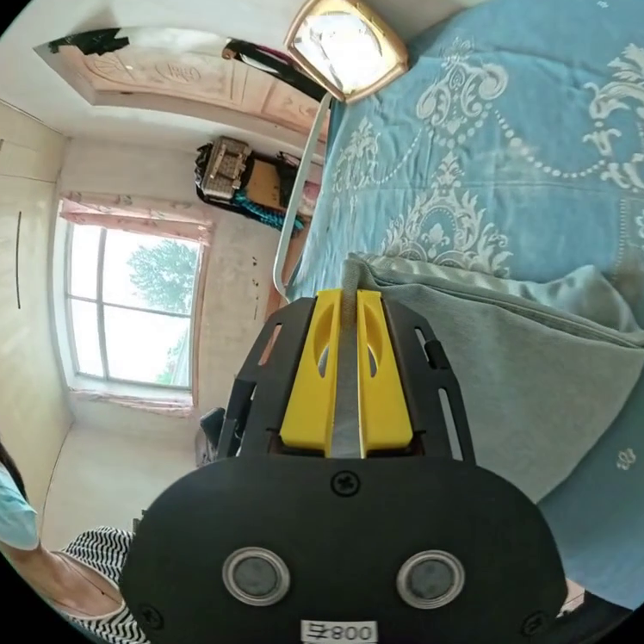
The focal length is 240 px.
which farther point (337,151) vs point (263,286): point (263,286)
which farther point (371,83) vs point (438,249): point (371,83)
which farther point (340,180) vs point (158,309): point (158,309)
point (212,300) depth (from camera): 325.9 cm
Euclidean point (340,180)–point (438,249): 57.2 cm
